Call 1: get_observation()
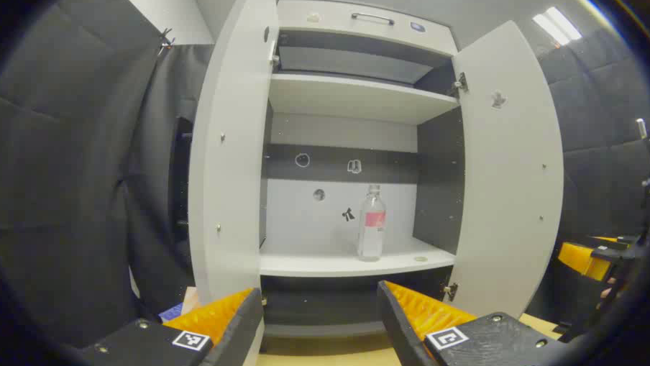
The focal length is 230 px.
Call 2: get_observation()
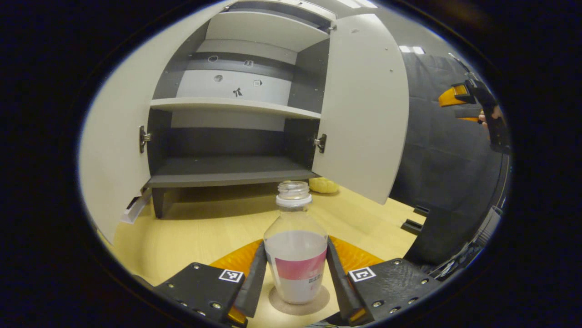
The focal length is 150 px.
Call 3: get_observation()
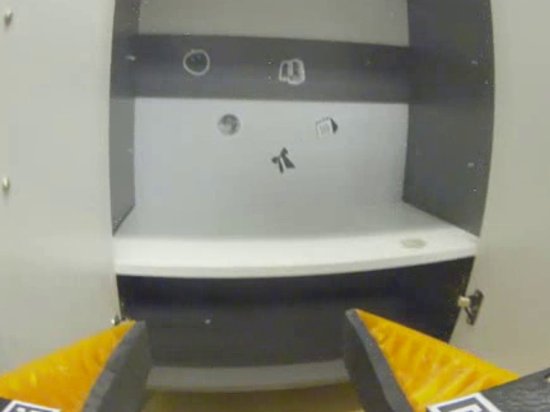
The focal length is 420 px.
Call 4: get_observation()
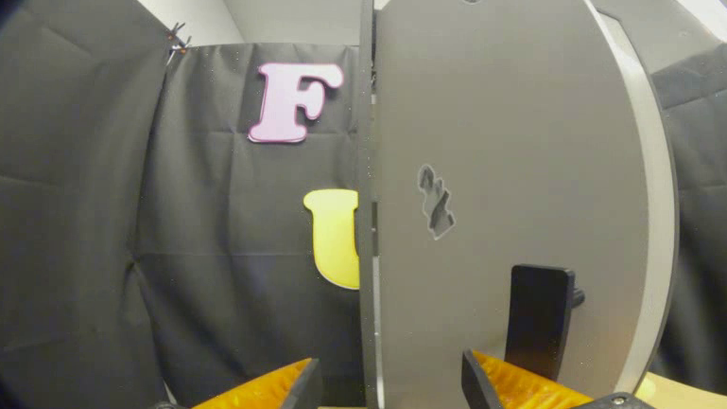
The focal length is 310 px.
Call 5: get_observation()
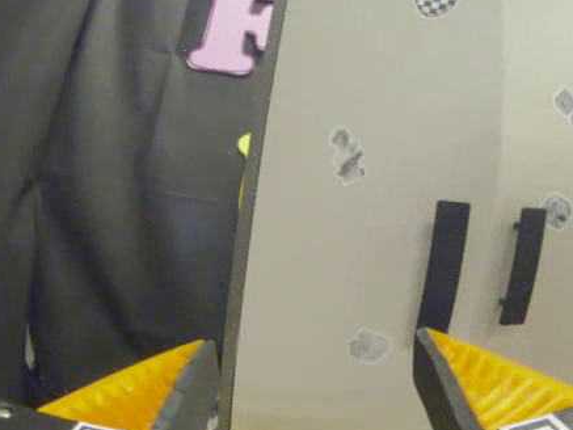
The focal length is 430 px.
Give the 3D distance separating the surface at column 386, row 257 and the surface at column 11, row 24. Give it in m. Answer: 1.002
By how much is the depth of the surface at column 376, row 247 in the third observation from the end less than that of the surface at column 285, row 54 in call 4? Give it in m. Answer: 0.424
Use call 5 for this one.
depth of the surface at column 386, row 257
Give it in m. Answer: 0.467
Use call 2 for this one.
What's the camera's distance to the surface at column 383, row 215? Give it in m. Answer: 0.420
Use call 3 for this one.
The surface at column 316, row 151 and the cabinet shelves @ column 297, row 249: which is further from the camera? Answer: surface at column 316, row 151
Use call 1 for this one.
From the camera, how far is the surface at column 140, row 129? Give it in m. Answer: 0.757
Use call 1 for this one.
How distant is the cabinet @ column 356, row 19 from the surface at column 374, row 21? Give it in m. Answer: 0.050
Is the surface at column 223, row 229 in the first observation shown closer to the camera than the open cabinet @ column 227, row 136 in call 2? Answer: yep
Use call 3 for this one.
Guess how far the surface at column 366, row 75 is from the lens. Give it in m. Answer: 0.697
